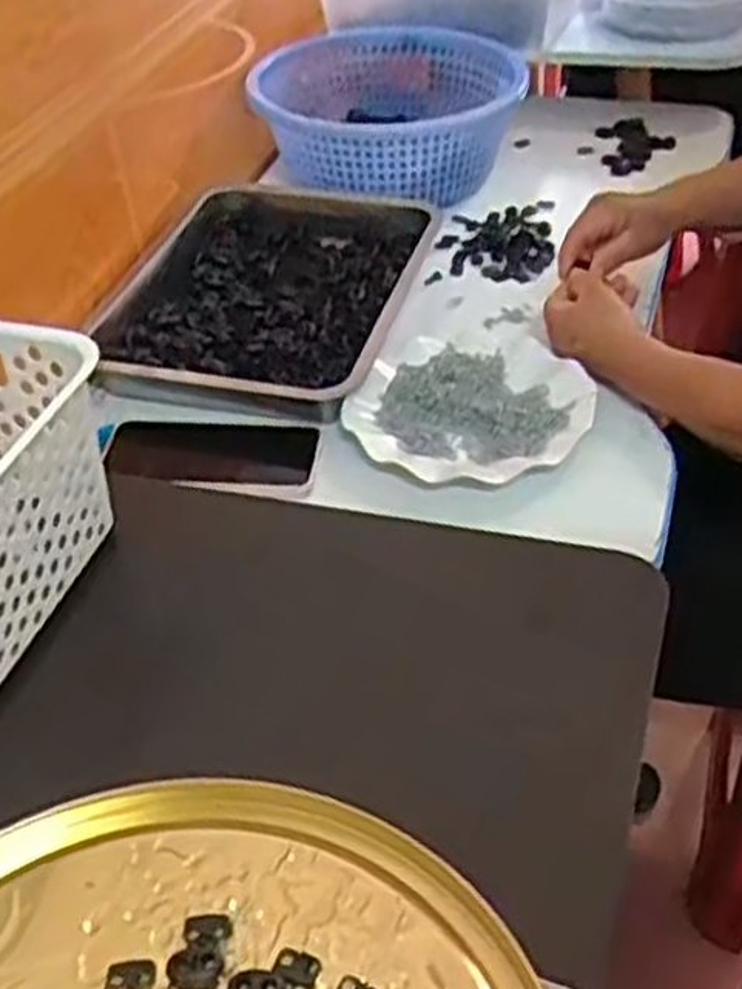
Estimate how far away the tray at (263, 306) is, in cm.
95.8
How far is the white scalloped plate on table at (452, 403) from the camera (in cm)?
84.7
